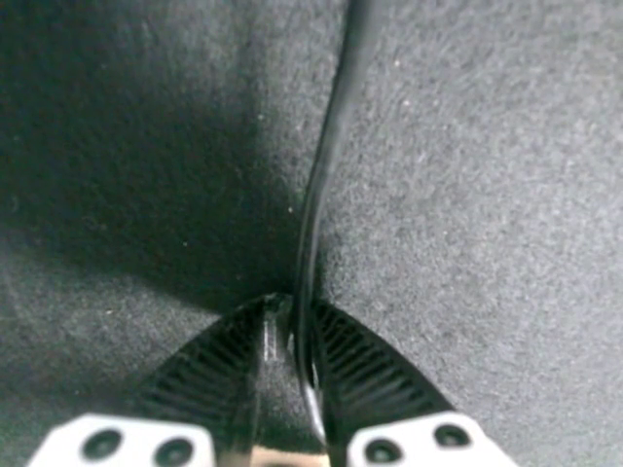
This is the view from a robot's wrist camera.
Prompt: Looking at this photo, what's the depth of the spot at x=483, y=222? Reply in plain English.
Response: The depth is 0.114 meters.

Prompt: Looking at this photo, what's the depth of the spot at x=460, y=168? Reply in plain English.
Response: That's 0.106 meters.

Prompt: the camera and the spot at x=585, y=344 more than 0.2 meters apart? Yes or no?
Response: no

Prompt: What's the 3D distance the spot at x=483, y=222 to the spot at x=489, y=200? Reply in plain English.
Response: Best guess: 0.006 meters.

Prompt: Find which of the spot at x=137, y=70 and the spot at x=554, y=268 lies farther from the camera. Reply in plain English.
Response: Looks like the spot at x=554, y=268.

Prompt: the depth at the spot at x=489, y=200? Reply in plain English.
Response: The depth is 0.111 meters.

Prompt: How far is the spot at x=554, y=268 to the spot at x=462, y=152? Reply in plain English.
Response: Around 0.044 meters, point to point.

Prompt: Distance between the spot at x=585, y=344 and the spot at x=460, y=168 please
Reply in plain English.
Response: They're about 0.072 meters apart.

